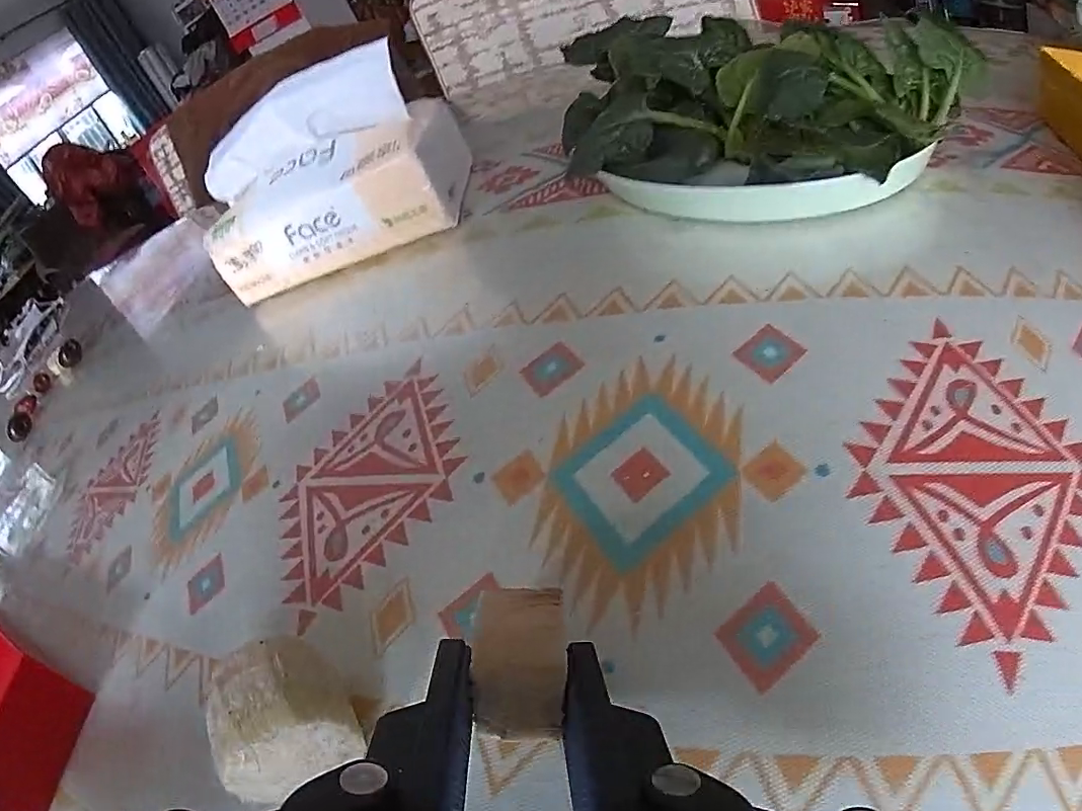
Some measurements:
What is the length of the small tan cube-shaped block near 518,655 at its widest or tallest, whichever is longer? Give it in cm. 3.0 centimetres
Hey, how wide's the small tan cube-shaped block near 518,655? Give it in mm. 17 millimetres
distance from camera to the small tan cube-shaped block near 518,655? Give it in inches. 4.4 inches
